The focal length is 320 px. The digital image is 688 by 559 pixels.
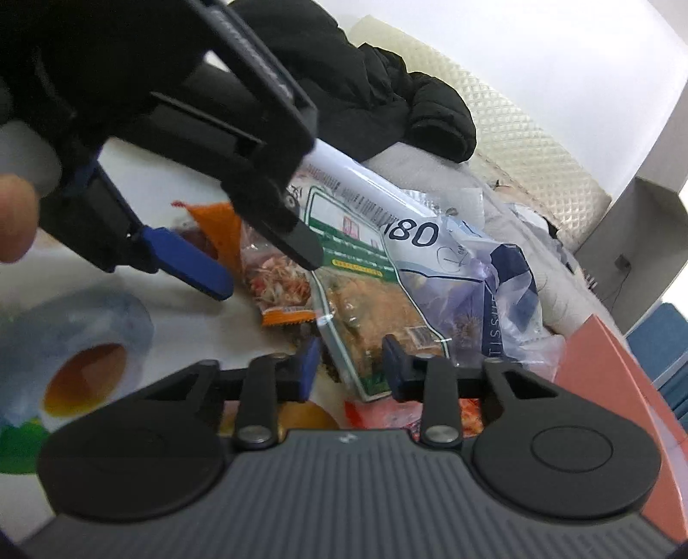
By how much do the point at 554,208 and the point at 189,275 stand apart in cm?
189.0

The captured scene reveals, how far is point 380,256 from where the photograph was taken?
281mm

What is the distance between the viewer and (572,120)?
1.378m

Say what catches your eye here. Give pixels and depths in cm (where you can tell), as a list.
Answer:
- black jacket (366, 86): 49.5 cm
- orange-red box (610, 387)
- red pack (387, 415)
- green-bordered pack (366, 318): 19.4 cm

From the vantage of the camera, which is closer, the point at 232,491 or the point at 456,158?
the point at 232,491

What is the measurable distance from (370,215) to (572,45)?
2.019 meters

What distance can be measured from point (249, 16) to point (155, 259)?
1.735 ft

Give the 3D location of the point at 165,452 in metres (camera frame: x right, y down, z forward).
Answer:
(-0.034, 0.035, 0.045)

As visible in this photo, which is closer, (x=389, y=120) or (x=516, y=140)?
(x=389, y=120)

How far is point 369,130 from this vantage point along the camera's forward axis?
0.490 m

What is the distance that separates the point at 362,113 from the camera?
500 mm

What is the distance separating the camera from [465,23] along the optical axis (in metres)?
1.369

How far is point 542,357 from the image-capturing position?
9.25 inches

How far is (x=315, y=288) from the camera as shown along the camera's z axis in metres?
0.183

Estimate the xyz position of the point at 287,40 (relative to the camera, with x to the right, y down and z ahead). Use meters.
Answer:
(-0.100, -0.373, 0.424)

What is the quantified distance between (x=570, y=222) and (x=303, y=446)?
197.9 centimetres

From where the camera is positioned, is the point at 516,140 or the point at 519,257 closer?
the point at 519,257

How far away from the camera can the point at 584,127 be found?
4.480 ft
